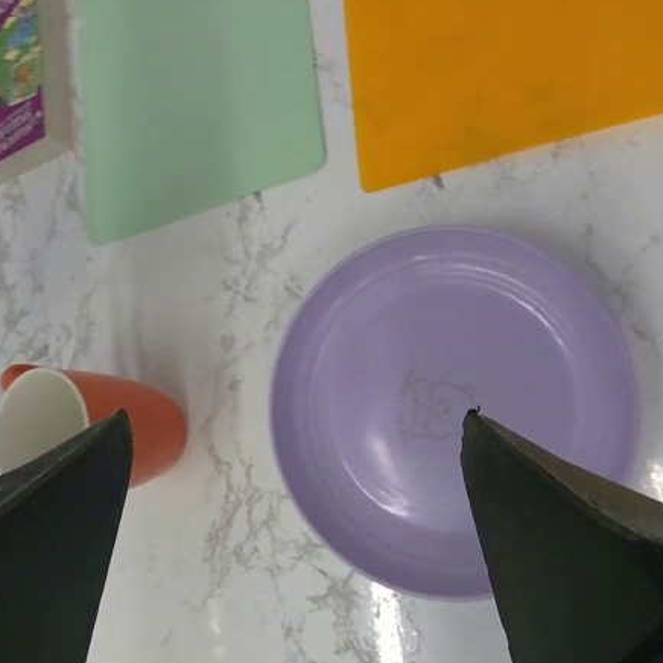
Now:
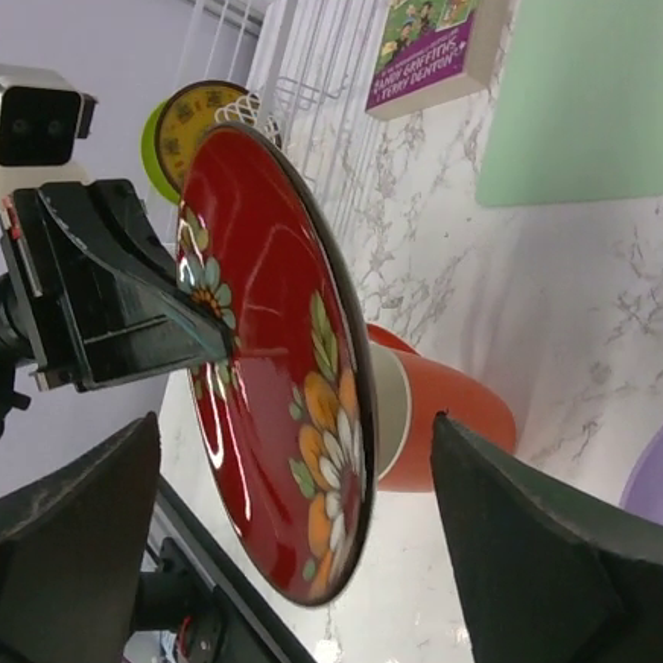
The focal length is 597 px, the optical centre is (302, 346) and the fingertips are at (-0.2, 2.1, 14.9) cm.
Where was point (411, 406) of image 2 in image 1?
[87, 407]
